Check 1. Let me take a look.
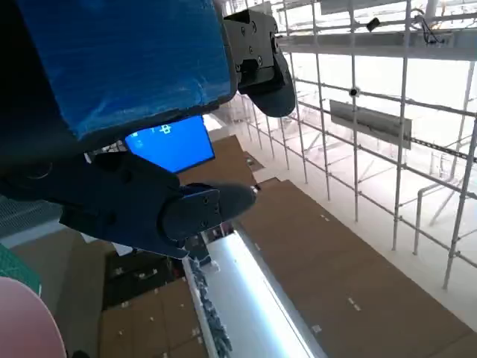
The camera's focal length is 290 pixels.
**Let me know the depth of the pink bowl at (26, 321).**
33 centimeters.

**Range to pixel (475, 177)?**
258 centimeters or so.

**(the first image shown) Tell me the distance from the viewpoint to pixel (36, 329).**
Depth: 33 centimeters.

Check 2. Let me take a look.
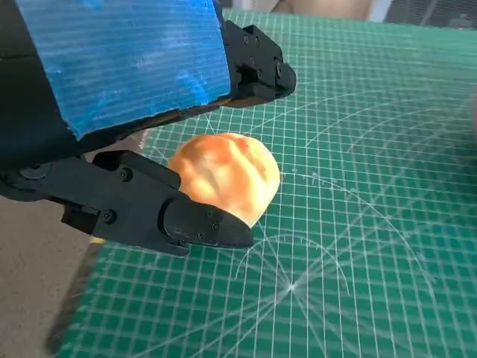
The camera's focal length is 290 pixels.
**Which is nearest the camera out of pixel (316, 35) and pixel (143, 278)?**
I'd say pixel (143, 278).

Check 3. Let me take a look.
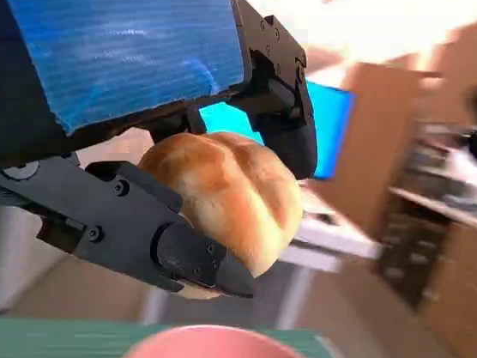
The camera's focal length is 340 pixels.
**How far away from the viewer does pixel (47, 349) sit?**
Pixel (47, 349) sits about 36 centimeters away.

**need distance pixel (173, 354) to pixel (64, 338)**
~17 centimeters

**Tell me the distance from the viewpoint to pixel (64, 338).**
Roughly 38 centimeters from the viewpoint.

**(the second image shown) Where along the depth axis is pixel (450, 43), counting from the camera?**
About 33 centimeters from the camera.

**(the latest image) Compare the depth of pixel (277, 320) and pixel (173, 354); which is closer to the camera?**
Pretty sure it's pixel (173, 354).

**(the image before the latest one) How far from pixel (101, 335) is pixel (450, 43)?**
Close to 44 centimeters.

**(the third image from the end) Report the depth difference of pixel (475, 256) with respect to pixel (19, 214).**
Roughly 126 centimeters farther from the camera.

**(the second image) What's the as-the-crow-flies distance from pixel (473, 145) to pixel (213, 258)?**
My estimate is 24 centimeters.

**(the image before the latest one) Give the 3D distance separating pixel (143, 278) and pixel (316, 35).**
Estimated: 32 centimeters.

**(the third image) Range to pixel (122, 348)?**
The depth is 39 centimeters.

